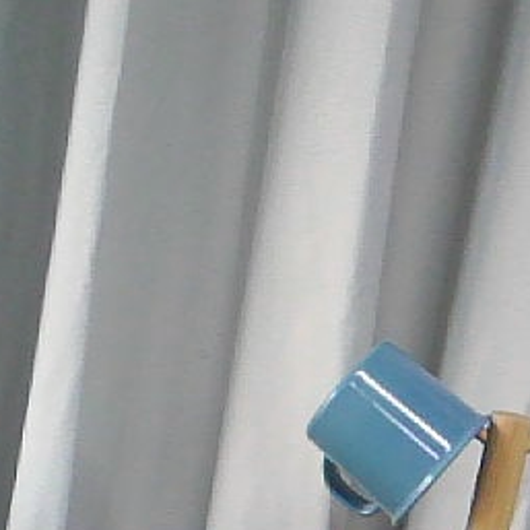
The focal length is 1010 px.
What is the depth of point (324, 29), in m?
0.610
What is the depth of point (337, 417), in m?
0.498
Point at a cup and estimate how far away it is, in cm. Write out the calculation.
Location: (388, 427)
Edges: (336, 388), (435, 479)
Size in the image = sqrt((435 - 336)^2 + (479 - 388)^2) = 134 px
Actual size: about 6.7 cm
Depth = focal length * actual size / size in the image = 1010 * 6.7 / 134 = 50.5 cm
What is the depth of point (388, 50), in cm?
60.3
